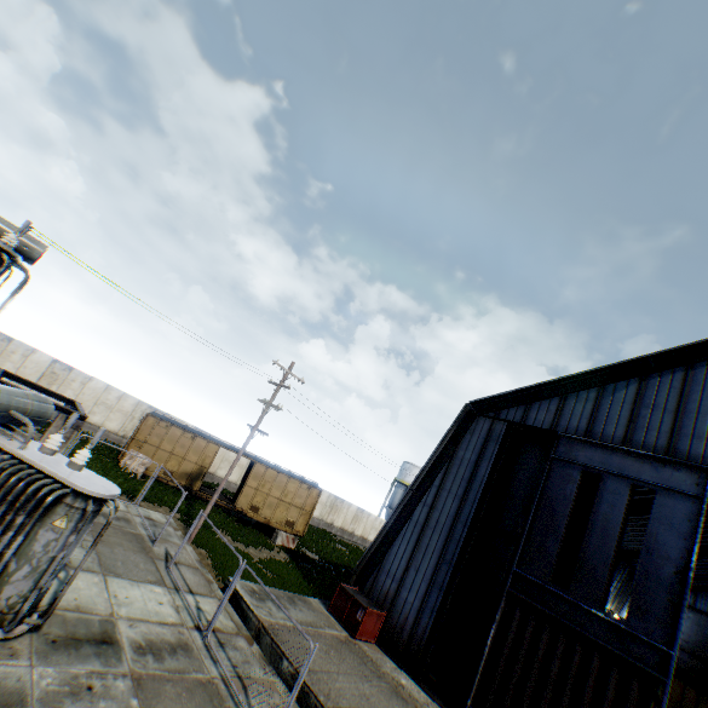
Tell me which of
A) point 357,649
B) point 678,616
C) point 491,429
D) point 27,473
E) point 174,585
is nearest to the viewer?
point 27,473

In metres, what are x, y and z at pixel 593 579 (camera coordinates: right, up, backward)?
(7.74, -7.29, -12.59)

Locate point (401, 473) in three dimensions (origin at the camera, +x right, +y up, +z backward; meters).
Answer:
(7.47, -19.09, -61.64)

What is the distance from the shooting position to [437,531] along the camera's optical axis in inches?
665

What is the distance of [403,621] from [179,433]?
17.4 metres

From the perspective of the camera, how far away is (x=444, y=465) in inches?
724

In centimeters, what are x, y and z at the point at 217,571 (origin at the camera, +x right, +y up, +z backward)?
(-575, -916, -1627)

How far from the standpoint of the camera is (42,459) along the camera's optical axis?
8.23 m

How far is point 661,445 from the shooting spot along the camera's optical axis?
1348cm

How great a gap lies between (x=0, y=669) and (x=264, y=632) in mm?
7058

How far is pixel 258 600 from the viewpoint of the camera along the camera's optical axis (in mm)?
13734

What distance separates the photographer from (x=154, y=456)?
80.6 ft

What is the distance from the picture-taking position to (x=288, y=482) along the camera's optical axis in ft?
88.4

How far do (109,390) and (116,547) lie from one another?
1821 centimetres

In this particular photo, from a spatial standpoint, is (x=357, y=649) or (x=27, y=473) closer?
(x=27, y=473)

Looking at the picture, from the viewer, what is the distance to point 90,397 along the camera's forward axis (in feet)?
90.0

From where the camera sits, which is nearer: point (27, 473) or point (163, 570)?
point (27, 473)

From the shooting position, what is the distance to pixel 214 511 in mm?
24836

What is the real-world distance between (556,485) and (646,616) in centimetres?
439

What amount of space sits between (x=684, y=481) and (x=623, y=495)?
1.76m

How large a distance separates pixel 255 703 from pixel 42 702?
4732mm

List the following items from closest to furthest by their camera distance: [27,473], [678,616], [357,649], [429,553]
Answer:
[27,473], [678,616], [357,649], [429,553]

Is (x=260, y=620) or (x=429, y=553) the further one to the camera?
(x=429, y=553)
